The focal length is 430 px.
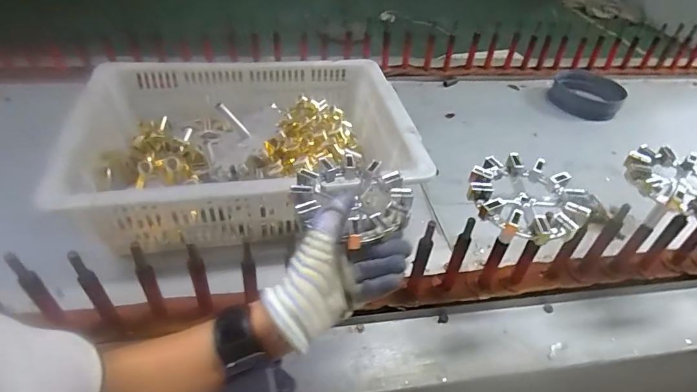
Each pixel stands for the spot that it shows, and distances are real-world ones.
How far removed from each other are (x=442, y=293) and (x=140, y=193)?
396 millimetres

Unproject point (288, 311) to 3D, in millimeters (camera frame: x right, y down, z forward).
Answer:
(-51, 98, 363)

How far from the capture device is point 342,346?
526 mm

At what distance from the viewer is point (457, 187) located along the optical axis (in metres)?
0.77

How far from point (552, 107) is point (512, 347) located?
0.70 meters

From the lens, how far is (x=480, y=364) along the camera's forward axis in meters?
0.53

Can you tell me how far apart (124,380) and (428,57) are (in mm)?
938

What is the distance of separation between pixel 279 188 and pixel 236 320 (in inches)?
8.08

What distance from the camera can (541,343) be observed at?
55.4 cm

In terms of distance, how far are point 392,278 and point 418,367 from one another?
182mm

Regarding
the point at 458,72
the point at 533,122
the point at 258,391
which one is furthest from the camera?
the point at 458,72

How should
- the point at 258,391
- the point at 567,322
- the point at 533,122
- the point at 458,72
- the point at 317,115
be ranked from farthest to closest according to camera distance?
1. the point at 458,72
2. the point at 533,122
3. the point at 317,115
4. the point at 567,322
5. the point at 258,391

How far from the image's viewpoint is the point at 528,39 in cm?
107.2

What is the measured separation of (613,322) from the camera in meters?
0.58

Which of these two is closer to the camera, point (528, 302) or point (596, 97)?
point (528, 302)

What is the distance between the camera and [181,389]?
35.0 cm

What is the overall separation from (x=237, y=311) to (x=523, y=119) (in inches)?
32.56

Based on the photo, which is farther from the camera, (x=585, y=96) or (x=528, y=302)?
(x=585, y=96)

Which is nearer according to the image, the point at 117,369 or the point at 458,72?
the point at 117,369

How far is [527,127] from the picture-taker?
951 millimetres

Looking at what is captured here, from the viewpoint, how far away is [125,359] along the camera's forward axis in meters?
0.35

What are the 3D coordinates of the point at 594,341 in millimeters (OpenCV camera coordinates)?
(322, 190, 561)

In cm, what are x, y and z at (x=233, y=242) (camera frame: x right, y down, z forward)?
(-16.9, 6.7, 62.9)
